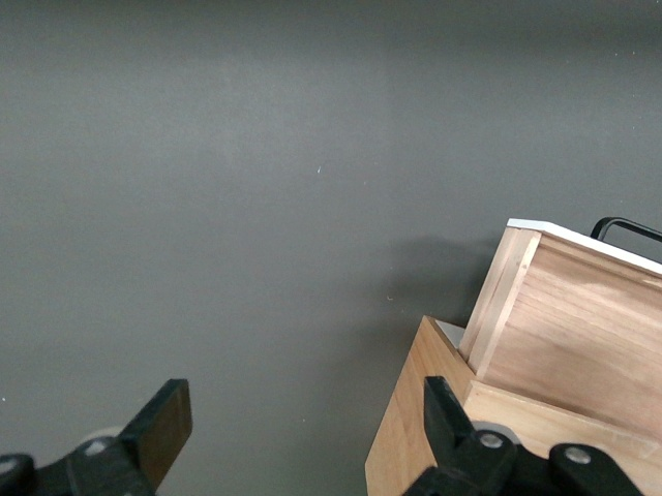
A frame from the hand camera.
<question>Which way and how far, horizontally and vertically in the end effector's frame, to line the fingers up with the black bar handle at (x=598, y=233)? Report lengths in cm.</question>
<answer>Shift 28.1cm right and 6.0cm up.</answer>
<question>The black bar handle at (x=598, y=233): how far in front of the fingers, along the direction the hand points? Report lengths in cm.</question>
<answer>25.0cm from the fingertips.</answer>
